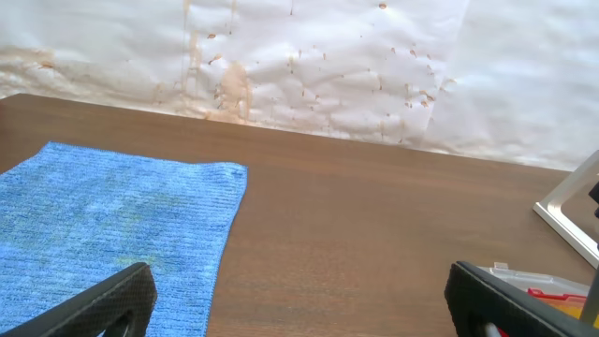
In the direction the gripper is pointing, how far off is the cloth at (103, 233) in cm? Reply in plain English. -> 16.7 centimeters ahead.
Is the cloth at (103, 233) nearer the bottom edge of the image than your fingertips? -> No.
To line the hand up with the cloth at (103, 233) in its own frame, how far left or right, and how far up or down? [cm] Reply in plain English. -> Shift 20.9 centimeters to the left and 12.6 centimeters down.
